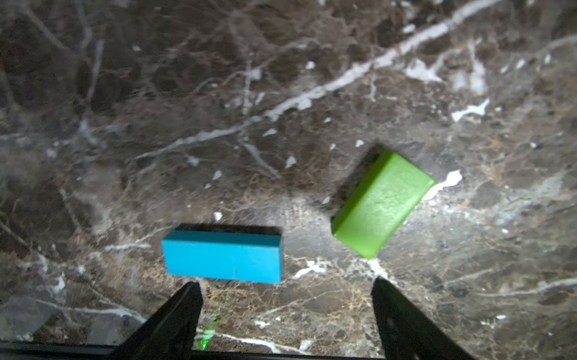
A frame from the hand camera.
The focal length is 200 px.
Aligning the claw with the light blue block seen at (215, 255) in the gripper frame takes 49 millimetres left and 26 millimetres down.
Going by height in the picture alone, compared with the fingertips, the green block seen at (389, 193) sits higher.
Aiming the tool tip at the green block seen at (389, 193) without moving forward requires 61 millimetres right and 27 millimetres up.
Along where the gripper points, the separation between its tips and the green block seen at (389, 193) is 36 millimetres.
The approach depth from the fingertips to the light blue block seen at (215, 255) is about 43 millimetres.
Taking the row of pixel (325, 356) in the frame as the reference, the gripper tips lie above it.
